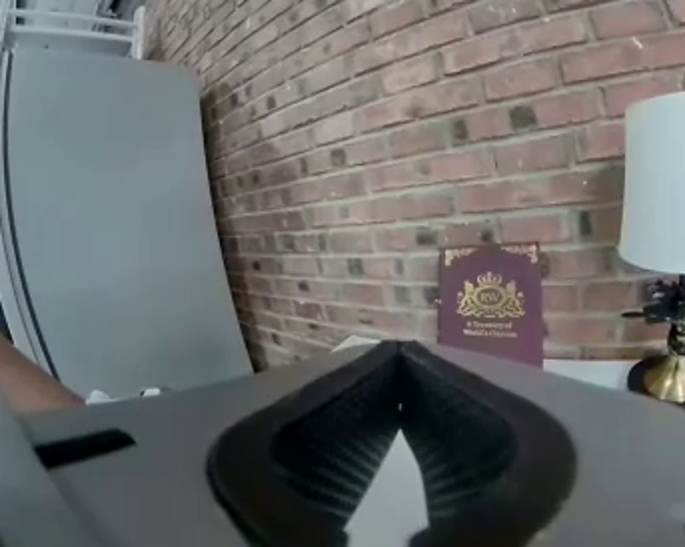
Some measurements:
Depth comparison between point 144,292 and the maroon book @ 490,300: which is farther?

Point 144,292 lies farther out.

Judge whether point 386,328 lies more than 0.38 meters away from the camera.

yes

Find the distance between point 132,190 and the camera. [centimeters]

Roughly 65.5 centimeters.

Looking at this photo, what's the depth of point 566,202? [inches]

14.0 inches.

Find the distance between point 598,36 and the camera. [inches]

Roughly 9.1 inches from the viewpoint.

